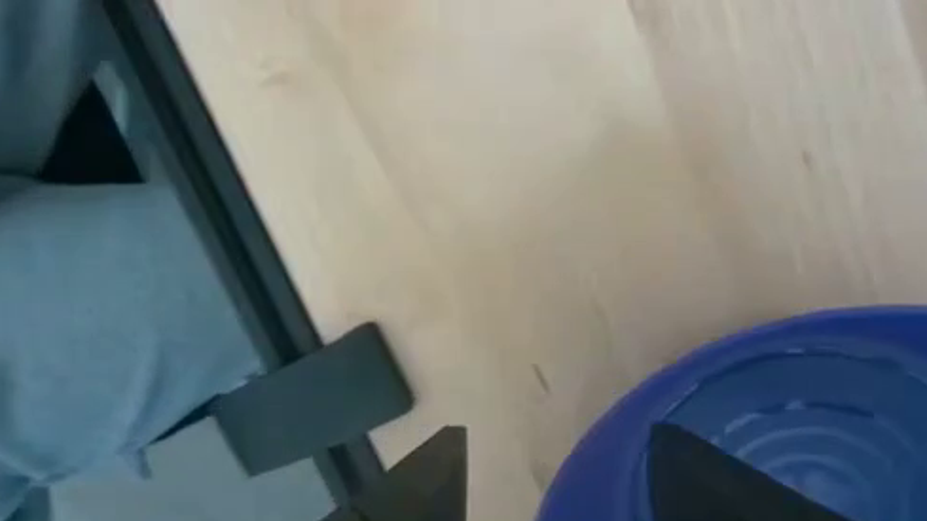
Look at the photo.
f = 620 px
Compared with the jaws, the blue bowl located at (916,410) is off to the right.
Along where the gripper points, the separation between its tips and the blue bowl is 2.3 cm.
